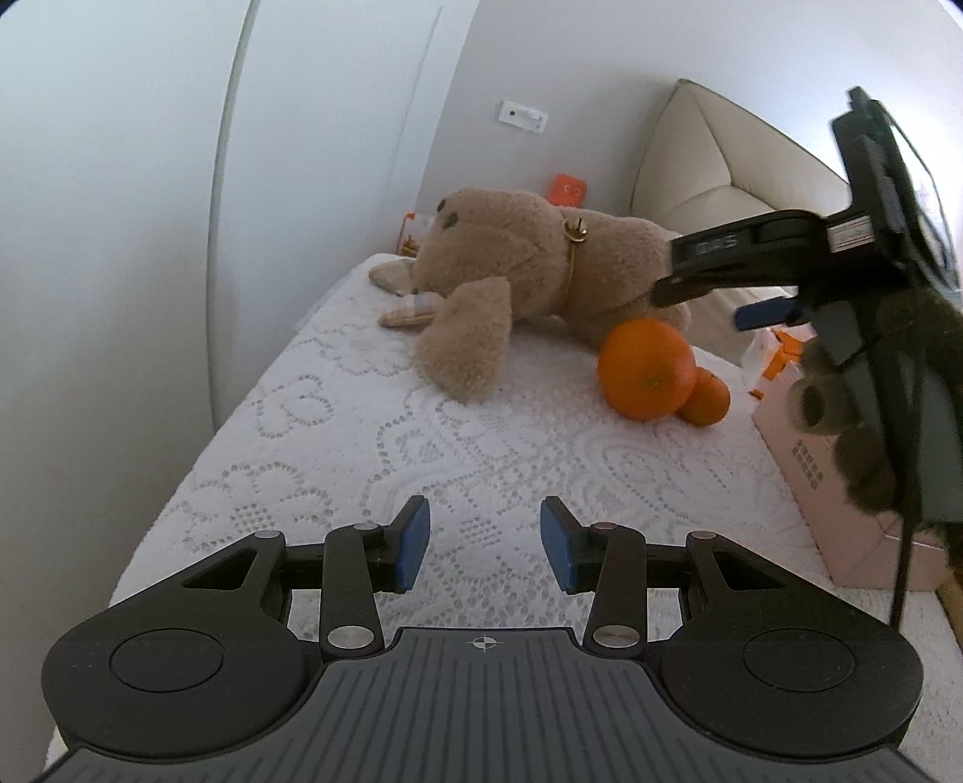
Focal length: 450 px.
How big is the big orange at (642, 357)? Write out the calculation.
Real size ~ 6.7 cm
Edges: (631, 319), (661, 417)
Size in the image = sqrt((661 - 631)**2 + (417 - 319)**2) = 102 px
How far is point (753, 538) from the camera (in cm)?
23.0
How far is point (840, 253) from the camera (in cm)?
13.7
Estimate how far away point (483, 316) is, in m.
0.261
